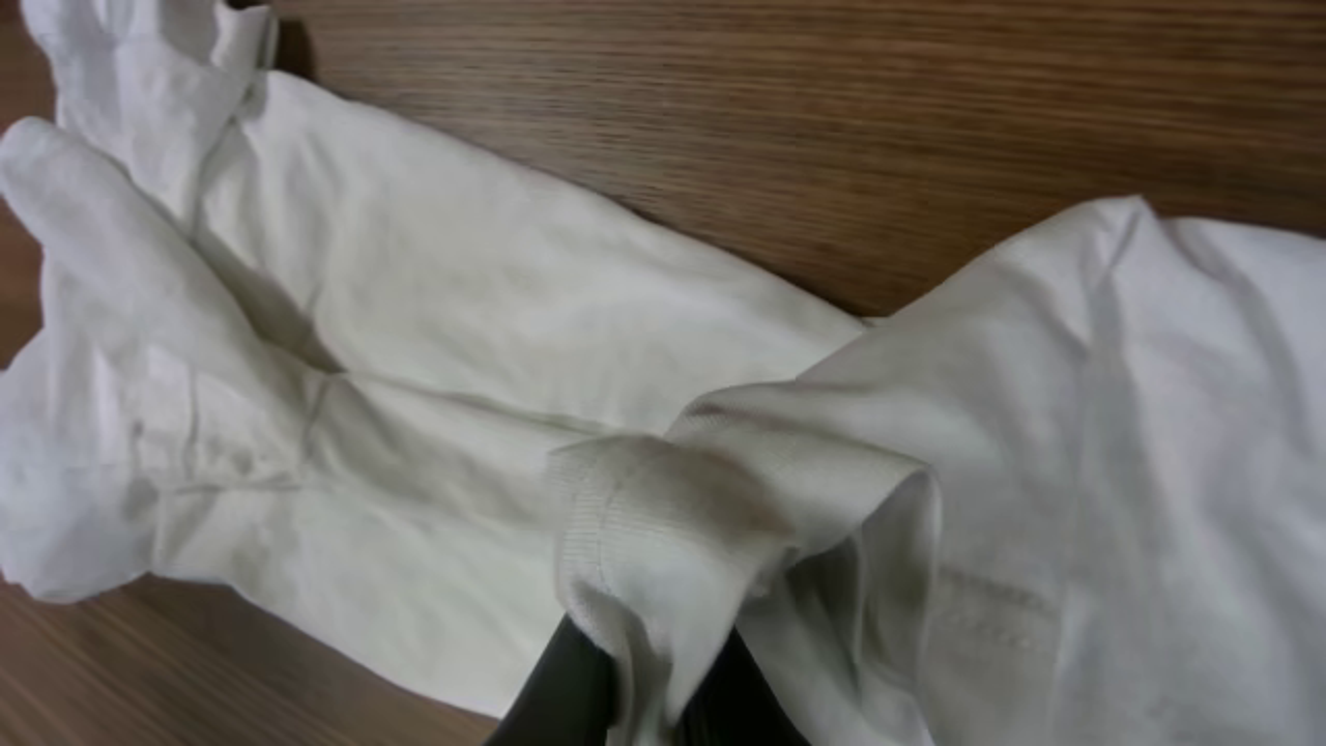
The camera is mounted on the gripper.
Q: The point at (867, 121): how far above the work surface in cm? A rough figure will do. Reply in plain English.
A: Its height is 0cm.
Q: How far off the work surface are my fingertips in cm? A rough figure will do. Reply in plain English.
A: I'd estimate 10cm.
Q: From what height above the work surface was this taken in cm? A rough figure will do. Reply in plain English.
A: It's 18cm up.
